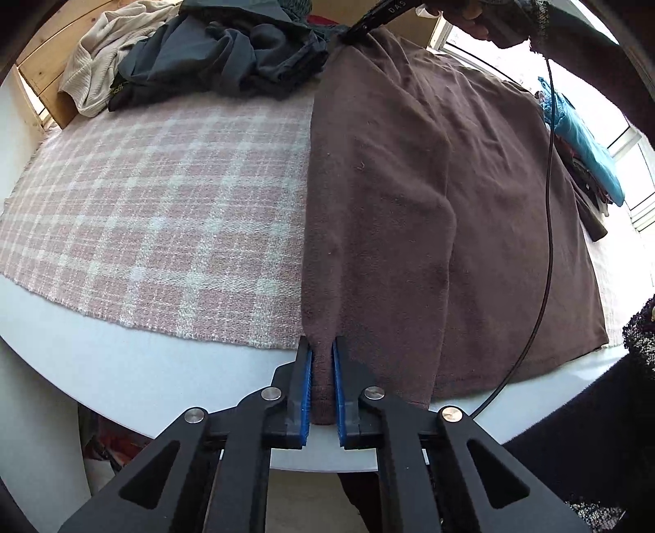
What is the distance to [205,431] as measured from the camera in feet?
0.19

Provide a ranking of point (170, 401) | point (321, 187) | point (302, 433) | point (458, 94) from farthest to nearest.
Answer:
point (458, 94) > point (321, 187) > point (170, 401) > point (302, 433)

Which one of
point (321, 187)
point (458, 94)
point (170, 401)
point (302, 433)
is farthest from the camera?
point (458, 94)

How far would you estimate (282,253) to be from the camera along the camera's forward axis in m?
0.14

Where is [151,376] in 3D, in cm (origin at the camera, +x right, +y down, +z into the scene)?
(-9.5, 5.4, 10.7)

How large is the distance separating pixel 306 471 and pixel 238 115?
0.840 feet

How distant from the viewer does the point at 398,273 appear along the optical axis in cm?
13.7

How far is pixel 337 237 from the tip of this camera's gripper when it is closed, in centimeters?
5.8

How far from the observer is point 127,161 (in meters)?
0.14

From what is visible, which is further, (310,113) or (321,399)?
(310,113)

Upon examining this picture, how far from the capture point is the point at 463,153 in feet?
0.62

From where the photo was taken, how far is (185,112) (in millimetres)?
167

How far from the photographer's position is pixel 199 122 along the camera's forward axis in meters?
0.16

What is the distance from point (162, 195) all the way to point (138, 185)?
29 millimetres

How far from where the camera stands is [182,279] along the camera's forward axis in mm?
126

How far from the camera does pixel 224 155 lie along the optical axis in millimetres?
155

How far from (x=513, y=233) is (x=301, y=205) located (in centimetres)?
18.0

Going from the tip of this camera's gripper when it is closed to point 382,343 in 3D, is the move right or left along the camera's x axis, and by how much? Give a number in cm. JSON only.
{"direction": "right", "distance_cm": 3.1}

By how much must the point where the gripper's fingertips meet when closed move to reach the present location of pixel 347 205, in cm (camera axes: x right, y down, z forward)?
(1.4, -7.7, 1.3)

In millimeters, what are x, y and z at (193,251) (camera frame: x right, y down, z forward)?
(-76, -16, 132)

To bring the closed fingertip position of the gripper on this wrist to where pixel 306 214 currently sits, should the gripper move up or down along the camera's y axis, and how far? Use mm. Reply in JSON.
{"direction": "up", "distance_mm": 72}

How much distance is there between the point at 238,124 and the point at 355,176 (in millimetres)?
109

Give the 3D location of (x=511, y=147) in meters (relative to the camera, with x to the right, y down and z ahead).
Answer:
(0.242, -0.169, 0.225)

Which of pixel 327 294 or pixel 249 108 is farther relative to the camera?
pixel 249 108

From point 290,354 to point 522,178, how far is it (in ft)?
0.98

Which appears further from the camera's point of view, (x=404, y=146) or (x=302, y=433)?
(x=404, y=146)

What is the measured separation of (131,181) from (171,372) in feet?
0.47
